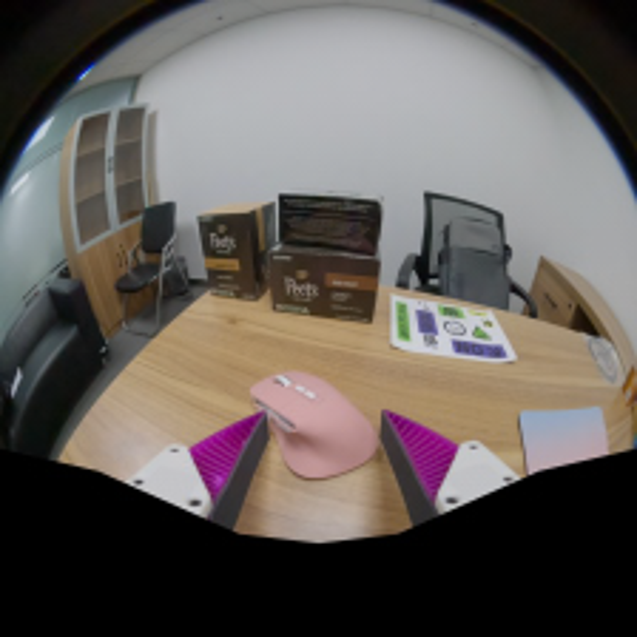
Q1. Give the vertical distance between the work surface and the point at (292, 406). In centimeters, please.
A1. 4.4

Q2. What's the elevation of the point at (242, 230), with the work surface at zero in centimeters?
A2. 12.2

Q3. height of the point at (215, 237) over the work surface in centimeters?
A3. 11.1

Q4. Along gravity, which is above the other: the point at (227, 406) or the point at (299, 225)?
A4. point at (299, 225)

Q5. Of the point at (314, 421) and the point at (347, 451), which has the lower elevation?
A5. point at (347, 451)

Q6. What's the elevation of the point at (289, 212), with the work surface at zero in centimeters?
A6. 14.8

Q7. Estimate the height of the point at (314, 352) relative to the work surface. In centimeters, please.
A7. 0.0

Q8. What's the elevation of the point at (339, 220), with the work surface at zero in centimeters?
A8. 14.2

